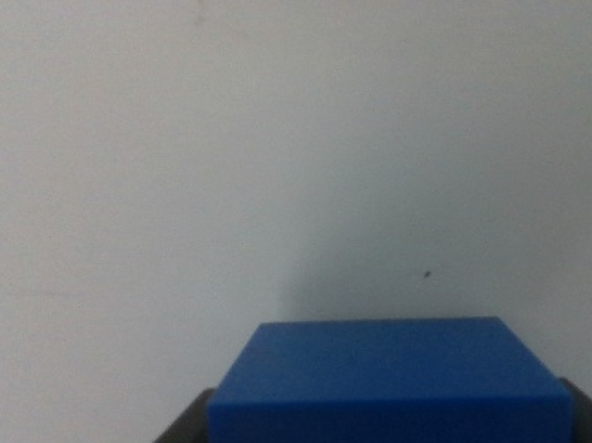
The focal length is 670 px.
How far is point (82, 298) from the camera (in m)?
0.148
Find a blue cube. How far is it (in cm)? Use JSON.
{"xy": [391, 421], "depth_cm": 9.5}
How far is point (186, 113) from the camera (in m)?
0.144
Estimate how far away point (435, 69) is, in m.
0.144
